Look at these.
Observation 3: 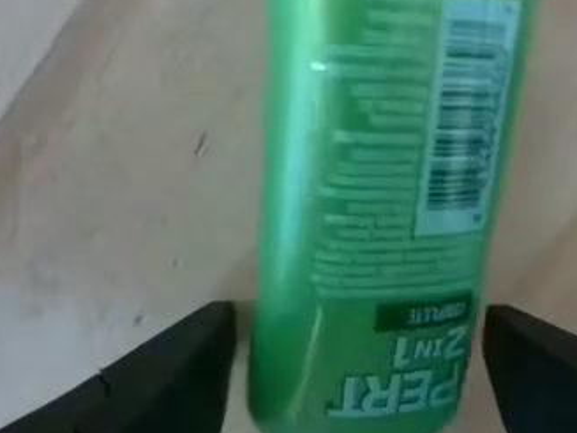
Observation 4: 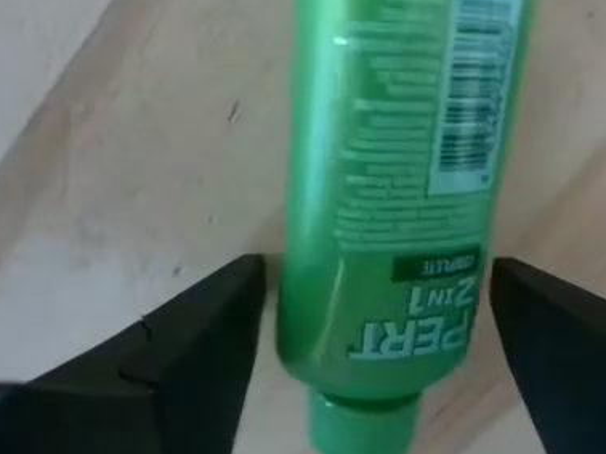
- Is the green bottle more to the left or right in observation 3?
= right
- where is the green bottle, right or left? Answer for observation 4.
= right
